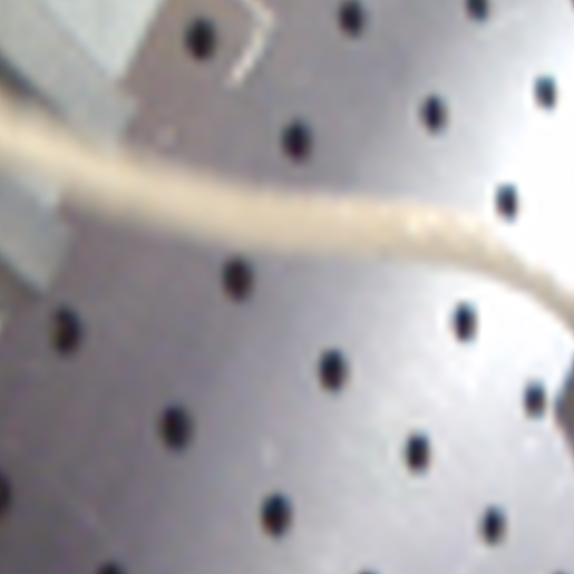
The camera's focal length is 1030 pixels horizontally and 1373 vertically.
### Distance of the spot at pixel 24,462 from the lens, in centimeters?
17.2 cm.

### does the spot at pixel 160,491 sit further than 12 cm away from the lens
Yep.

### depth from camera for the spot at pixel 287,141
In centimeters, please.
21.0 cm.

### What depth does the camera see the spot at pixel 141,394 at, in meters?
0.183 m.

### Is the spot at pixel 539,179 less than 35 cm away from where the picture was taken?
Yep.

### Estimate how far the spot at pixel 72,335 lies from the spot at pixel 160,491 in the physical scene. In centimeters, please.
2.6 cm.

